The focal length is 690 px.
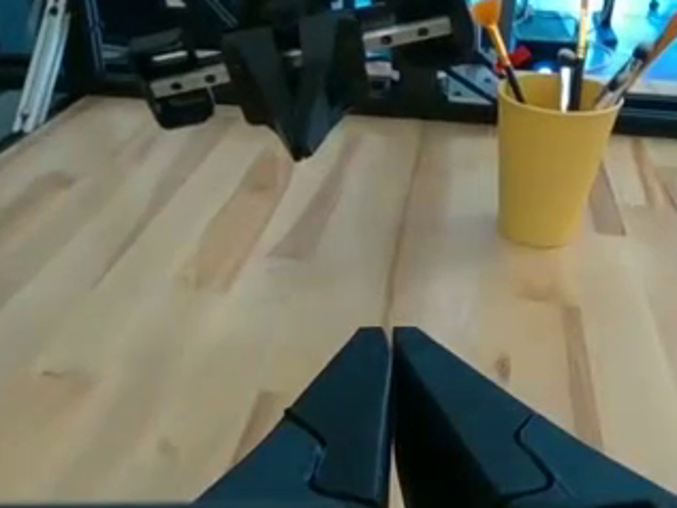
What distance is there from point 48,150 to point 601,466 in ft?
2.160

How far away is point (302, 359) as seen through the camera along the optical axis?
1.293 ft

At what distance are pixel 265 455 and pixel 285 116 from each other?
0.295 metres

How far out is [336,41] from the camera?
36.0 cm

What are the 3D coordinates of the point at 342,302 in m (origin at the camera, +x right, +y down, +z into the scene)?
(0.003, 0.030, 0.441)

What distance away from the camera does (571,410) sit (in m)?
0.359

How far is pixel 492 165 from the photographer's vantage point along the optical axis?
24.33 inches

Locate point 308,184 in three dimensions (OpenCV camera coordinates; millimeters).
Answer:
(-25, -58, 583)

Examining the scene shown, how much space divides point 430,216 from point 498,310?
4.91 inches

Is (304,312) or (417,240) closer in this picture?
(304,312)

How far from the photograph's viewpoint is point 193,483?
319mm

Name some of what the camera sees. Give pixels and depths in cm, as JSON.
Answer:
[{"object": "yellow cup", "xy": [552, 165], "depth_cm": 45.8}, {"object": "brushes", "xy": [633, 69], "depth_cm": 42.5}]

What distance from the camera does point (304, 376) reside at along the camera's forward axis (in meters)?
0.382

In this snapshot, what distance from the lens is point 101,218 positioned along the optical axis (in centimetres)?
53.1

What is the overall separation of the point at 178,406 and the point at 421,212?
0.847 ft

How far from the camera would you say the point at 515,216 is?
494 millimetres

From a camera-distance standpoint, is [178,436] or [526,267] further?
[526,267]

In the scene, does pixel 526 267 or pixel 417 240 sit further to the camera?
pixel 417 240
